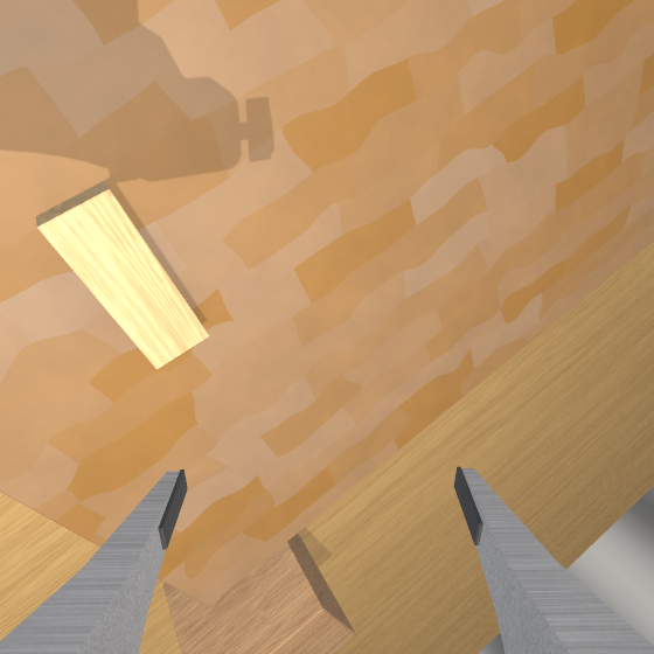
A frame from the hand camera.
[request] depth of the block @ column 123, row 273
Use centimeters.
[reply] 32.2cm.
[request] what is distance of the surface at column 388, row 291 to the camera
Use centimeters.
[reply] 49.3cm.
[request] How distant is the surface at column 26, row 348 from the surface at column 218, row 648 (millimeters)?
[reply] 1300mm.
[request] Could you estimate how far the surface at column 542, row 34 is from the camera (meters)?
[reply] 0.440m.
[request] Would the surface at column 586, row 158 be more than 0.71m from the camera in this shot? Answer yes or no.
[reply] No.
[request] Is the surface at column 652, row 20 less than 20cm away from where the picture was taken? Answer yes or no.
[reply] No.
